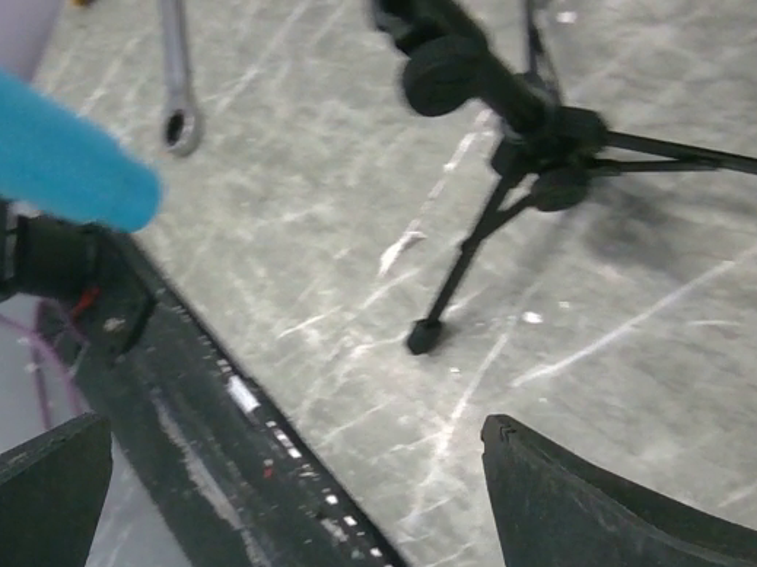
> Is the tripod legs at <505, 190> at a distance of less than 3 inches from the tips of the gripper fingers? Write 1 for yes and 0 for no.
0
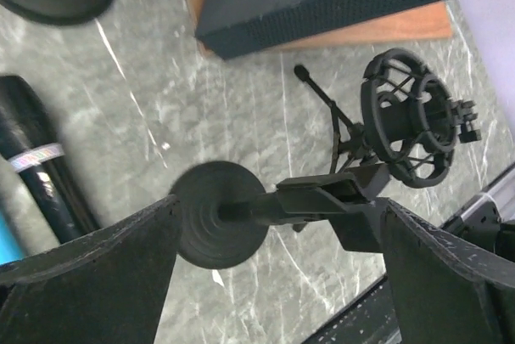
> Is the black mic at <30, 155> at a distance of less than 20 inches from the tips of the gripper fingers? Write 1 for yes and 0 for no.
1
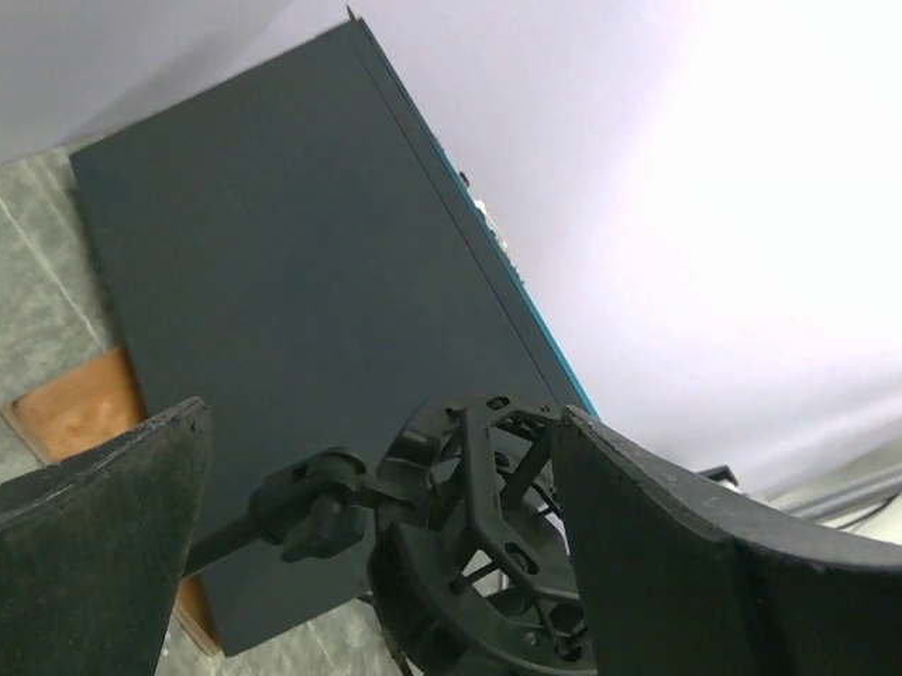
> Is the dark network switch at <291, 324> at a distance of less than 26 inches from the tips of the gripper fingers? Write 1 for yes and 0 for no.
1
